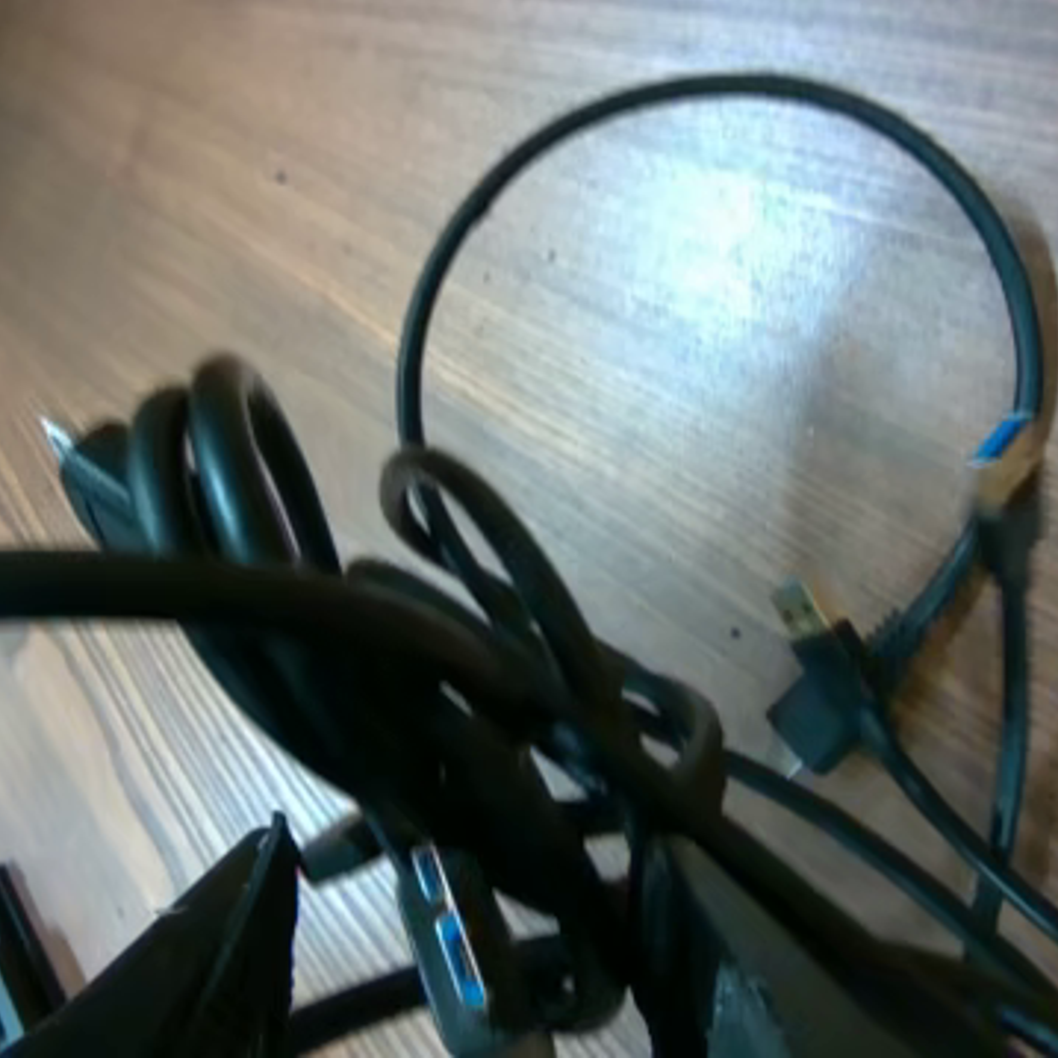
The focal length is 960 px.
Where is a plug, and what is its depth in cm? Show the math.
Location: (814, 714)
Edges: (820, 773), (828, 608)
Apparent size = sqrt((828 - 820)**2 + (773 - 608)**2) = 165 px
True size ~ 4.1 cm
Depth = focal length * true size / apparent size = 960 * 4.1 / 165 = 23.9 cm
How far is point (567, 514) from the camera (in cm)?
30.2
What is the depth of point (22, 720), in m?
0.524
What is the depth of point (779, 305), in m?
0.264
